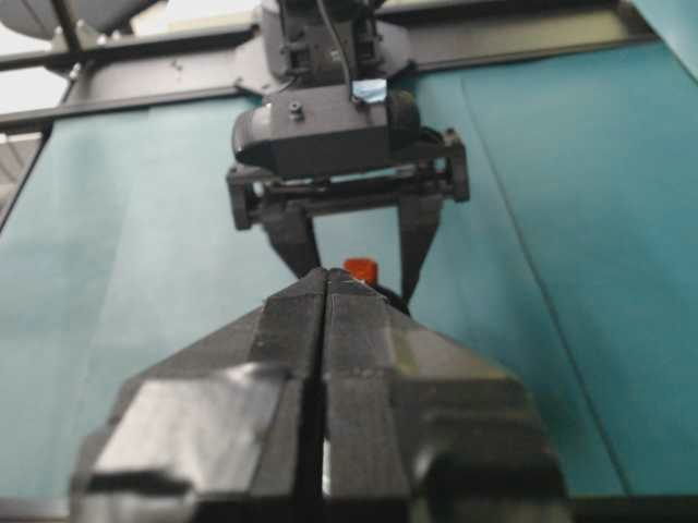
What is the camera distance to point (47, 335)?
52.2 cm

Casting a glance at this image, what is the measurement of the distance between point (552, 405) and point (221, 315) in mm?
250

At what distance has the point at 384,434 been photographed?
0.062 meters

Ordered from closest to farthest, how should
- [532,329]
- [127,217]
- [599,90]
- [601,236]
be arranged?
[532,329] < [601,236] < [127,217] < [599,90]

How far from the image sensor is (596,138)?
66.3cm

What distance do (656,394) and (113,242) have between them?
0.457 meters

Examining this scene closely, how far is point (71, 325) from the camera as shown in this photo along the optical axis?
1.733ft

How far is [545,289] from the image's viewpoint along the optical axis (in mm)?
510

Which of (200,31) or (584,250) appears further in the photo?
(200,31)

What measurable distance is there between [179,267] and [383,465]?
1.758 feet

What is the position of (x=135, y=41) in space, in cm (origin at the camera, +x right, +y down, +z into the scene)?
(-31.1, -34.5, 92.6)

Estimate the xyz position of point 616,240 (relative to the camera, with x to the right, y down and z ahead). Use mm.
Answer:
(204, -43, 546)

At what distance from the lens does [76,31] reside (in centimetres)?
94.8

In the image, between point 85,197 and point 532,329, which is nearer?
point 532,329

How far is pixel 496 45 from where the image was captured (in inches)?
33.04

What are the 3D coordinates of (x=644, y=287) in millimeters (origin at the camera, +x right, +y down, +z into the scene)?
(208, -5, 503)

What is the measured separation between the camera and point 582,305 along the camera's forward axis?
49.5 centimetres

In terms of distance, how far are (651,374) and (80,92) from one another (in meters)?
0.747

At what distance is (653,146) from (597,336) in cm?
26.8

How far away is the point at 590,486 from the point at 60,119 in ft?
2.338

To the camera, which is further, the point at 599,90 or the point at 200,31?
the point at 200,31

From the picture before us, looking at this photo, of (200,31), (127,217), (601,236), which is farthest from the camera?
(200,31)

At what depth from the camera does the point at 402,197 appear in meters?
0.370
